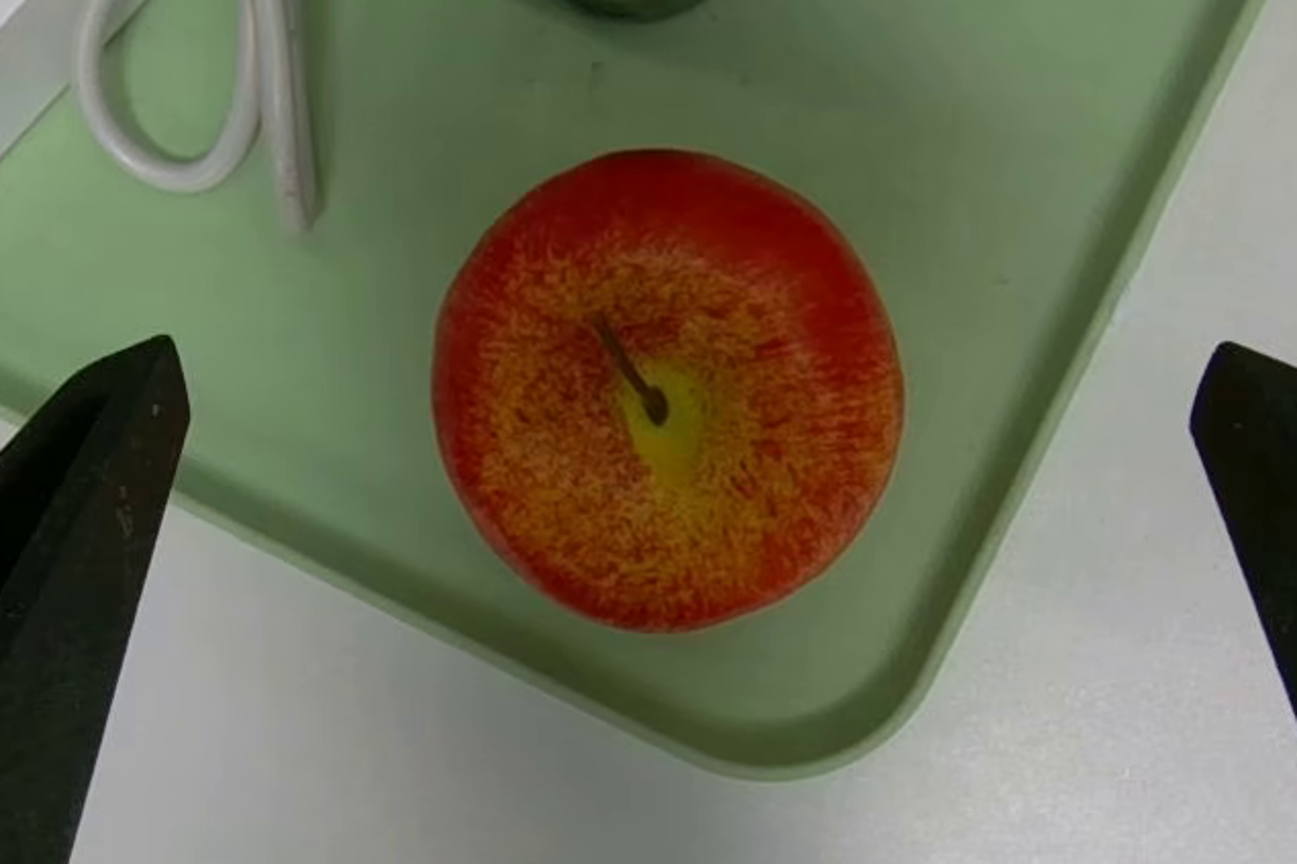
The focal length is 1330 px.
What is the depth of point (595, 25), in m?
0.265
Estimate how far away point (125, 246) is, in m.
0.283
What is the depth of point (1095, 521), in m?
0.256
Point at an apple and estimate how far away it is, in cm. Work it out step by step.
Pixel: (664, 342)
Endpoints: (532, 190), (797, 587)
Span in pixels = sqrt((797 - 532)^2 + (587 - 190)^2) = 477 px
Actual span: about 7.3 cm
Depth = focal length * actual span / span in pixels = 1330 * 7.3 / 477 = 20.4 cm
